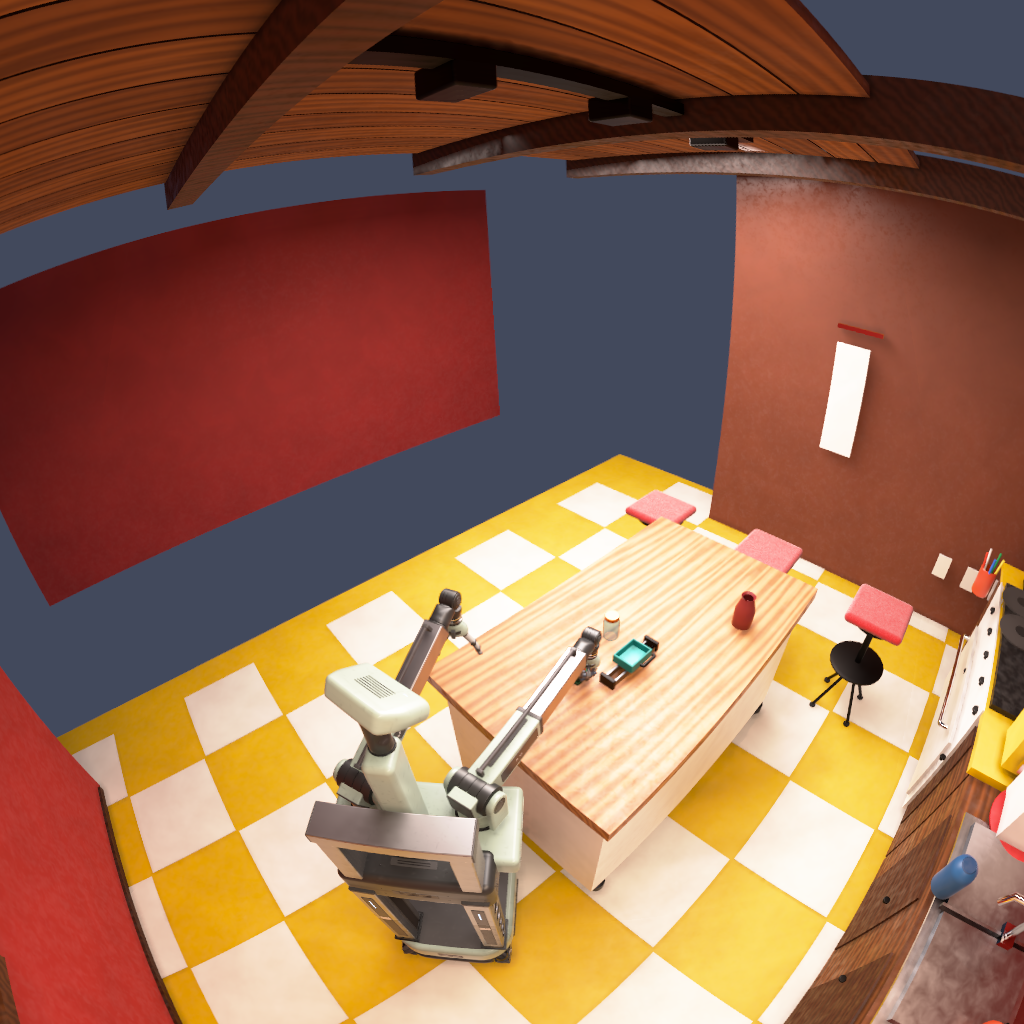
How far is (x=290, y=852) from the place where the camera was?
2.131 meters

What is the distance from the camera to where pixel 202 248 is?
381.0 centimetres

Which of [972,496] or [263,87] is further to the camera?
[972,496]

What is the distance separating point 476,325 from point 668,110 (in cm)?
520.8

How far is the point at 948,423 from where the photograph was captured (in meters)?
2.647

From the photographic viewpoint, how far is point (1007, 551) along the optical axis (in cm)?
251.8

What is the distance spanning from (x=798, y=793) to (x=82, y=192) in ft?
13.799

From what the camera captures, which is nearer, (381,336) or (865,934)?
(865,934)

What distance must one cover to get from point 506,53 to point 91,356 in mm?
4544

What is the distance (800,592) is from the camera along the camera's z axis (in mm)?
2299

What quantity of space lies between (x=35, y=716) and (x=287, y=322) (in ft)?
13.525

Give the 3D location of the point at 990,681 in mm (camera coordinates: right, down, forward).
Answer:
(2214, 784, 1632)

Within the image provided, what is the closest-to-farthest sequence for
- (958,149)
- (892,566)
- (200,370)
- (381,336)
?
(958,149) → (892,566) → (200,370) → (381,336)

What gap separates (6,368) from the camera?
2.914 meters

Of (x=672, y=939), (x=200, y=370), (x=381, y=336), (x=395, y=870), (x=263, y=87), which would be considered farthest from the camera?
(x=381, y=336)

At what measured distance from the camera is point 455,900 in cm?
124.3

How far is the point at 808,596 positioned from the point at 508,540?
2666 millimetres

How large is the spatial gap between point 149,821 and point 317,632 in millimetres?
1822

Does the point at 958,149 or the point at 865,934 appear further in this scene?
the point at 865,934

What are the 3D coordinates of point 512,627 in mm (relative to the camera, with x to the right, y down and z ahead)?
(2, 504, 2262)

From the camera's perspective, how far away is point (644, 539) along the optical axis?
9.111 feet

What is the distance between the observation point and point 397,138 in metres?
1.836

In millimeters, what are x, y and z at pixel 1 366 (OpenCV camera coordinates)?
(-4374, -1247, 2872)
